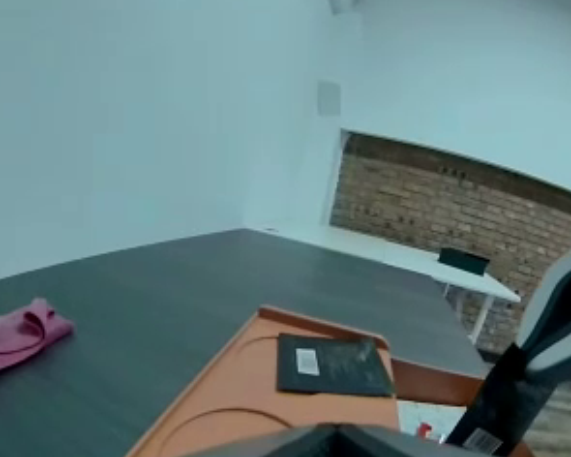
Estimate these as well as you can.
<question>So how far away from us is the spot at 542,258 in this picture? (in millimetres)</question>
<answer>Roughly 1506 mm.</answer>
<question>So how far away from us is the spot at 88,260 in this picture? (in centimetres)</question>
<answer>I'd estimate 56.3 cm.</answer>
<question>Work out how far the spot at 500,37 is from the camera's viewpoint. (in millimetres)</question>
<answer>Maybe 1412 mm.</answer>
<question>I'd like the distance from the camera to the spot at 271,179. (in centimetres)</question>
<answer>Depth: 139.3 cm.</answer>
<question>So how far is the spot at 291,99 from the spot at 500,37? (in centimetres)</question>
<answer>Close to 139.0 cm.</answer>
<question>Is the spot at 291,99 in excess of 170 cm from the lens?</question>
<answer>No</answer>
